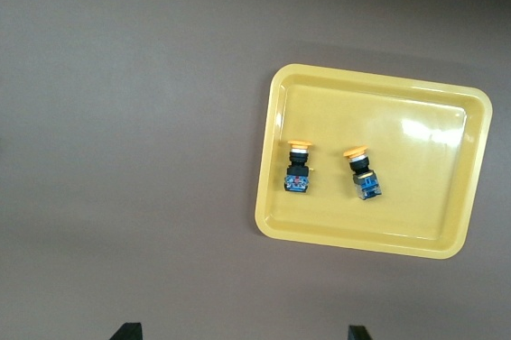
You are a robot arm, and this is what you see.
The yellow tray is roughly 13.1 inches across.
From the lens, the yellow buttons is about 20.9 inches away.
The yellow tray is at a depth of 22.1 inches.
